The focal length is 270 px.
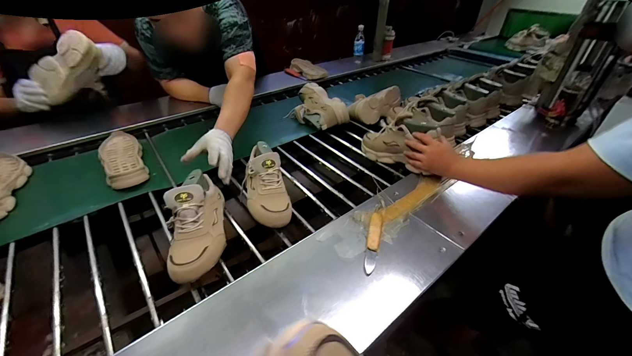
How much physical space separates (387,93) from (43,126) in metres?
1.438

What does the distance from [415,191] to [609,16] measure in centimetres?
73.7

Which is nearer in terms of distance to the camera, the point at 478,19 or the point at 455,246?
the point at 455,246

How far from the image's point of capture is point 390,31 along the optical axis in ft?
5.290

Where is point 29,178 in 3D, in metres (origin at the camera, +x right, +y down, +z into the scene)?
(-0.828, 0.001, 0.795)

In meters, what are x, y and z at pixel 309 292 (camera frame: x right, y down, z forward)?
(-0.012, 0.206, 0.495)

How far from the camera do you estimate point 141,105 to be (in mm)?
1389

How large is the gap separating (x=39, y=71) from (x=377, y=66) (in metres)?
1.502

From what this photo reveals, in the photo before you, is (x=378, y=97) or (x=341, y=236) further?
(x=378, y=97)

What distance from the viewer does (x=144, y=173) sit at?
81.1cm

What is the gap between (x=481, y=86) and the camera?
1.074 metres

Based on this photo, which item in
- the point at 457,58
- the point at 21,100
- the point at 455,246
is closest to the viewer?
the point at 455,246

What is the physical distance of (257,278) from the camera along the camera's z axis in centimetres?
51.8

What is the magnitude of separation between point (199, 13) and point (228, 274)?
84.0 cm

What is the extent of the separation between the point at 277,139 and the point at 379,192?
1.586 ft

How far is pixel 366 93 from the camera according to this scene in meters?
1.456

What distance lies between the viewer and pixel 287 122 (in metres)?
1.121

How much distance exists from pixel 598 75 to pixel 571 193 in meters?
0.592

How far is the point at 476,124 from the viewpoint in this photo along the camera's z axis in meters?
1.097

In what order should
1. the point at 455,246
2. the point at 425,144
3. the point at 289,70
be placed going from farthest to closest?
the point at 289,70
the point at 425,144
the point at 455,246

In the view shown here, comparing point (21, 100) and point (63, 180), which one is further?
point (21, 100)

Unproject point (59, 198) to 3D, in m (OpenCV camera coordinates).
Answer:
(-0.691, 0.056, 0.741)

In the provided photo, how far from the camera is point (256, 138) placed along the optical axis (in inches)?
42.09
